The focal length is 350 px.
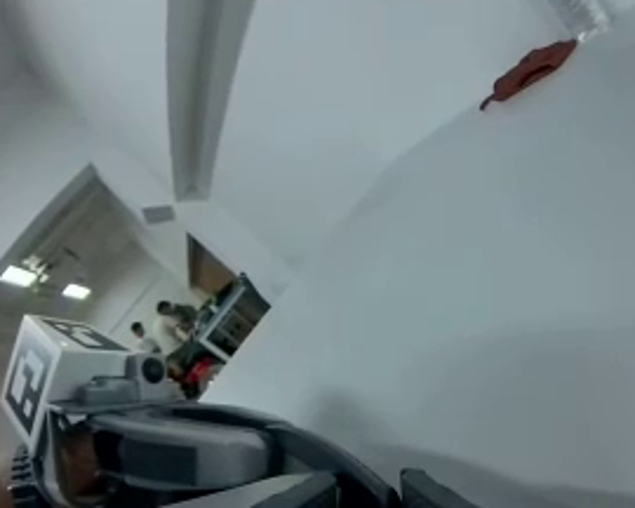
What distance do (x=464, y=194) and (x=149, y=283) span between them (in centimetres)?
480.2

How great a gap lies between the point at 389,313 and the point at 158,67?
102.3 centimetres

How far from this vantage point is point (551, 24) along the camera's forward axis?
43.1 cm

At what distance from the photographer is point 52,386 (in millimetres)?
171

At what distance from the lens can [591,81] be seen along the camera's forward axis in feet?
0.987

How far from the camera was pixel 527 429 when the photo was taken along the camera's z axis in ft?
0.407

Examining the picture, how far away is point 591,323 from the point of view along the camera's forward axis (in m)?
0.136

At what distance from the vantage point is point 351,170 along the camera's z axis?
3.455 ft

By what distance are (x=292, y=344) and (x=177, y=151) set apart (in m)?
1.267

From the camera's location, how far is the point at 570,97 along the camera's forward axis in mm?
320

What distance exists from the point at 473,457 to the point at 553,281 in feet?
0.363

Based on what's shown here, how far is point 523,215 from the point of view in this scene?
0.251 metres

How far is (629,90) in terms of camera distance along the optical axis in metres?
0.231

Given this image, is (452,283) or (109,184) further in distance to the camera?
(109,184)

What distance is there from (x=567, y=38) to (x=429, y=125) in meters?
0.348

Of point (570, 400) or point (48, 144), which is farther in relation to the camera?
point (48, 144)

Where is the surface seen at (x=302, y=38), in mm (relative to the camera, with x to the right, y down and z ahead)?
(-43, -497, 774)

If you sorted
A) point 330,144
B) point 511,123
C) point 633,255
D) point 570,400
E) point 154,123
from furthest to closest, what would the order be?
point 154,123
point 330,144
point 511,123
point 633,255
point 570,400

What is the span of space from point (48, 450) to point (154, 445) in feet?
0.244

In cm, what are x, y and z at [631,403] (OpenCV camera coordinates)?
(11.4, 5.2, 9.3)

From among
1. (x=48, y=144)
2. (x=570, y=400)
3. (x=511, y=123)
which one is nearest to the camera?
(x=570, y=400)

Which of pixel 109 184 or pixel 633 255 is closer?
pixel 633 255

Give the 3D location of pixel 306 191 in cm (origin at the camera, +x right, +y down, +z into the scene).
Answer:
(-4.0, -23.2, 132.2)
